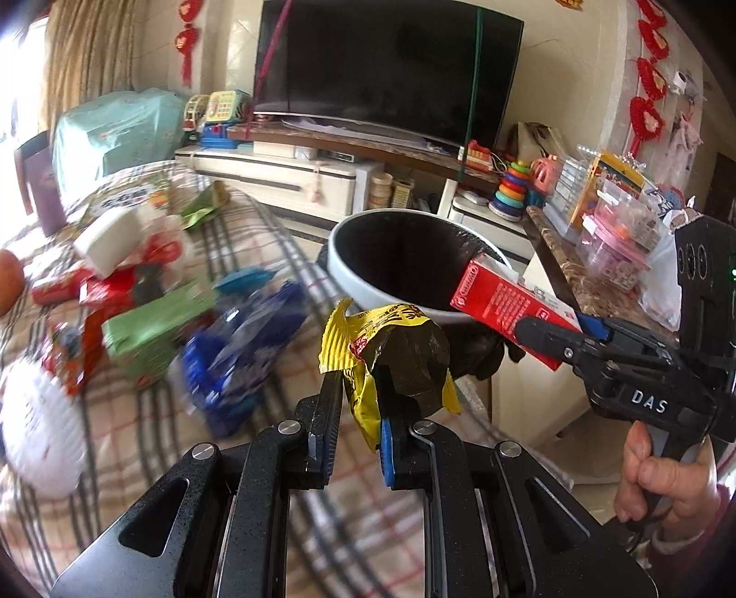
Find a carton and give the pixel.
502,304

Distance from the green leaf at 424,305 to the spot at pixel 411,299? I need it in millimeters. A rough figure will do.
Not visible

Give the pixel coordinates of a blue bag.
239,354

